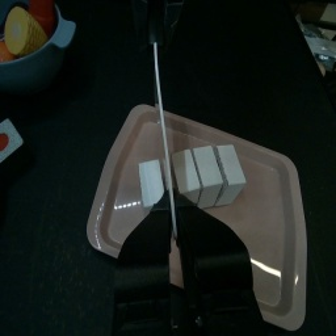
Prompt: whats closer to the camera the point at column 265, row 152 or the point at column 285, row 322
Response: the point at column 285, row 322

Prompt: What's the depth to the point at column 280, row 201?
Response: 223 millimeters

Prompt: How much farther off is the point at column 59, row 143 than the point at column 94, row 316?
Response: 60 millimeters

